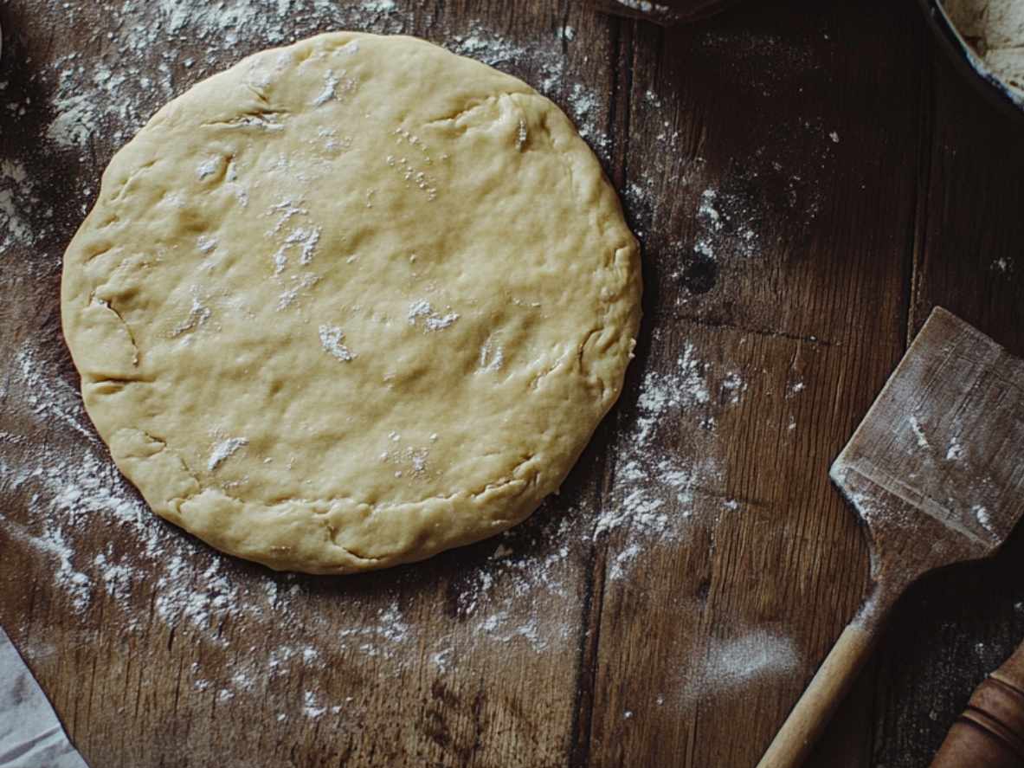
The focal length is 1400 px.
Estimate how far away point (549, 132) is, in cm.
62.2
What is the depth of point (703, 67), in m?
0.642
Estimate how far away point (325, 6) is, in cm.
64.2
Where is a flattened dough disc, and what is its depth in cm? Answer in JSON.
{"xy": [350, 302], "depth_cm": 60.7}
